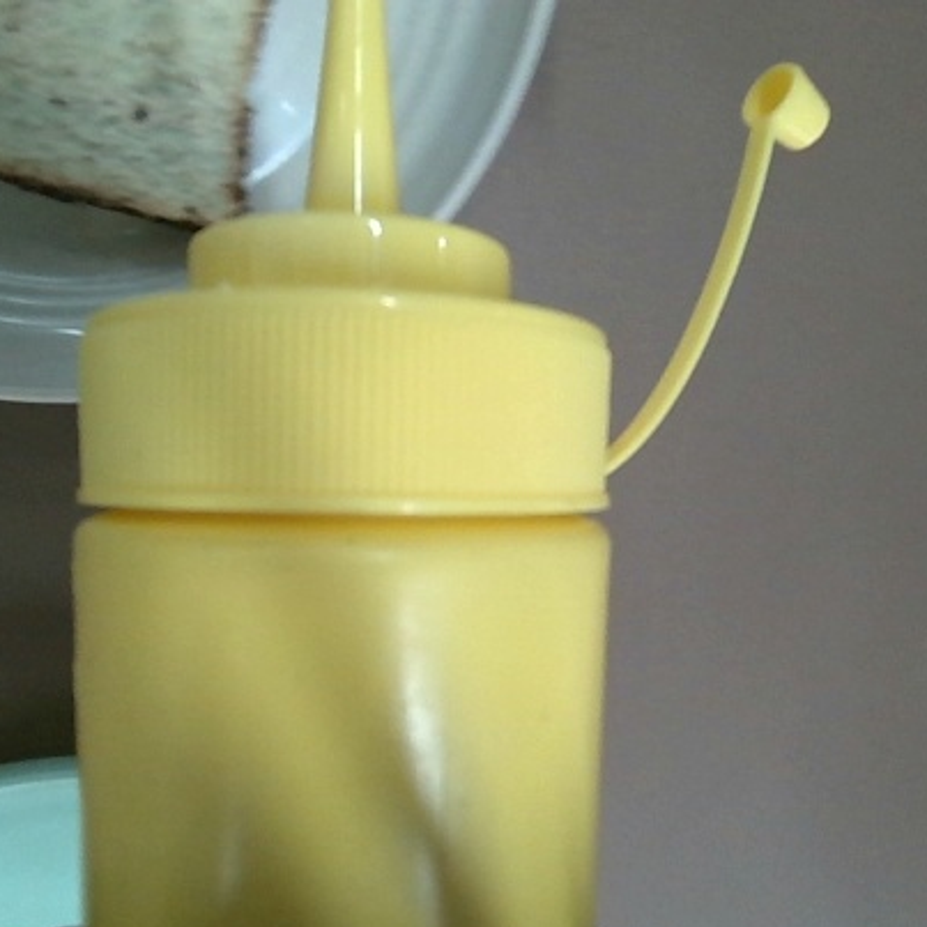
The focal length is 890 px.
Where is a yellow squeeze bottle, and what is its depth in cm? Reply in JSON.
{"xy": [341, 569], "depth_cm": 7.6}
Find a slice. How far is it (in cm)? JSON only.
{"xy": [95, 102], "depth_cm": 17.1}
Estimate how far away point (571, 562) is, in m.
0.09
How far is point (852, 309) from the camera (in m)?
0.27
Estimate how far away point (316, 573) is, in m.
0.08
